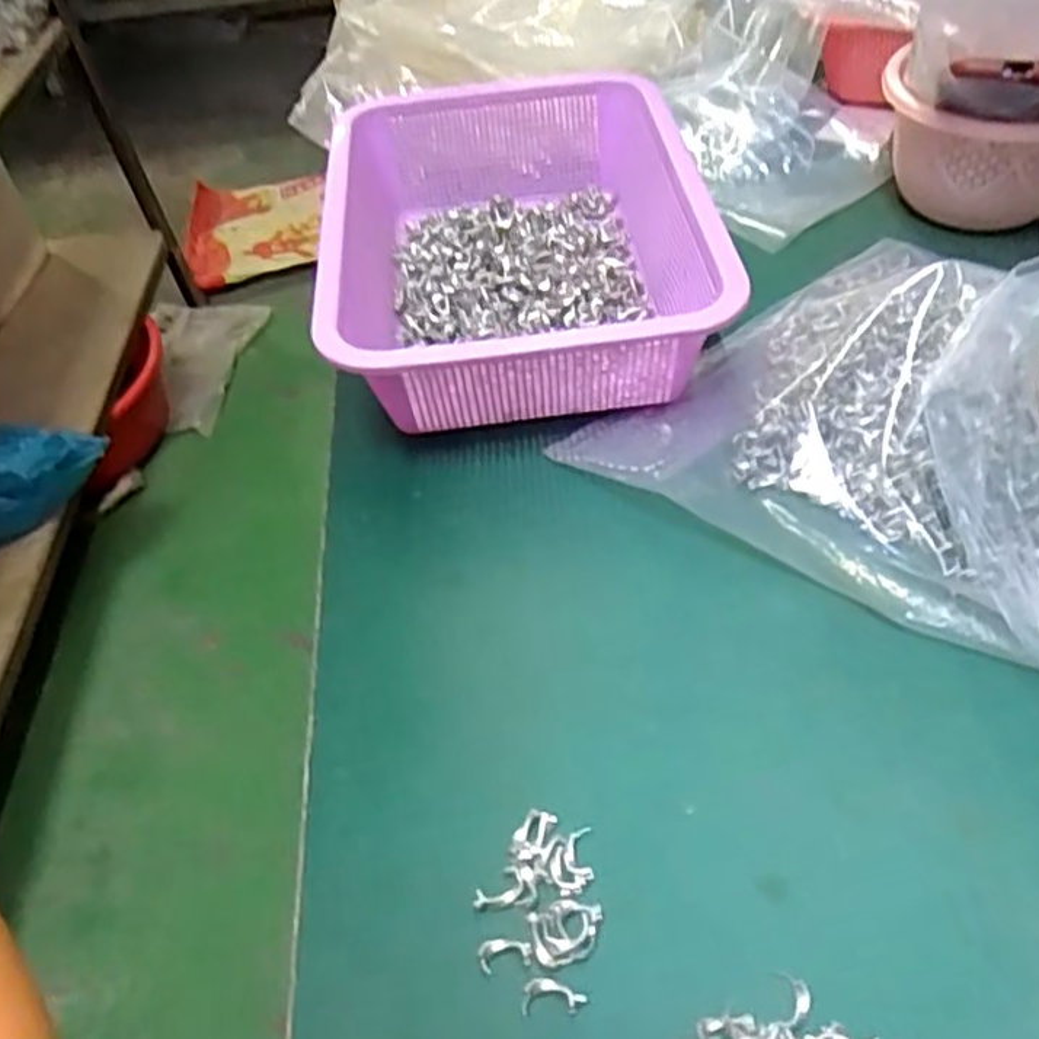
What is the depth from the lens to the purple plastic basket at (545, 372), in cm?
57.5
